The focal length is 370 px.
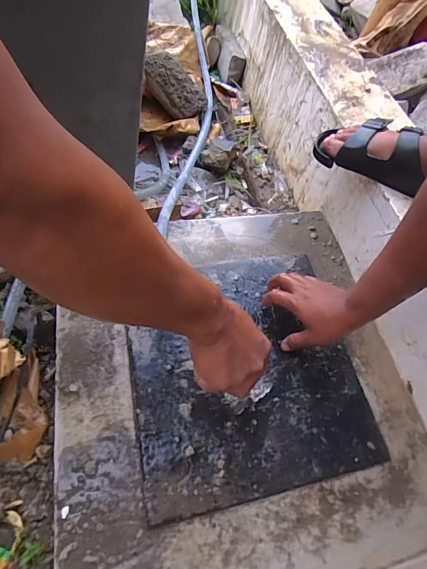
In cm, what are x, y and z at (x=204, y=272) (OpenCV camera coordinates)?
(-1.6, -2.6, 64.1)

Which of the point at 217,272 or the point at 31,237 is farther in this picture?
the point at 217,272

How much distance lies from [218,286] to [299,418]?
23.1cm

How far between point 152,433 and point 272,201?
569 mm

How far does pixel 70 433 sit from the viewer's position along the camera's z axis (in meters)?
0.505

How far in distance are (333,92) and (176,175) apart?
0.407 metres

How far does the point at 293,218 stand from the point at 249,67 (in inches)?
24.10

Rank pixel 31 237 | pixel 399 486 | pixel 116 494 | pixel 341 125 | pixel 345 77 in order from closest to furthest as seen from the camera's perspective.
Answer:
pixel 31 237 < pixel 116 494 < pixel 399 486 < pixel 341 125 < pixel 345 77

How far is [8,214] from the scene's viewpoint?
0.644 ft

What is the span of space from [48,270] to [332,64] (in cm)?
81.3

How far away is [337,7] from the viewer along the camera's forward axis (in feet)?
4.093

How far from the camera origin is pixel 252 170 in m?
0.915

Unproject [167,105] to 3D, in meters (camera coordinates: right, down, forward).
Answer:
(-0.122, -0.476, 0.915)

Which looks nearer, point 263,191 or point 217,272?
point 217,272

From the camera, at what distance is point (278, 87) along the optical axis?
0.882 m

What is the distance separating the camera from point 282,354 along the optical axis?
59.5 cm

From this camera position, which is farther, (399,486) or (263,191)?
(263,191)

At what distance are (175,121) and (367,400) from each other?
0.730 m

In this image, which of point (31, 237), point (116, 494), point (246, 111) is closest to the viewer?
point (31, 237)

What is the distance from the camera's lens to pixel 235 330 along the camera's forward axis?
41.7cm

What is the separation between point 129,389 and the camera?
21.16 inches

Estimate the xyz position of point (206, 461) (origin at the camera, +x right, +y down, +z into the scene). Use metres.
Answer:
(-0.009, 0.222, 0.508)

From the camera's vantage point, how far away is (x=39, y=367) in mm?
570
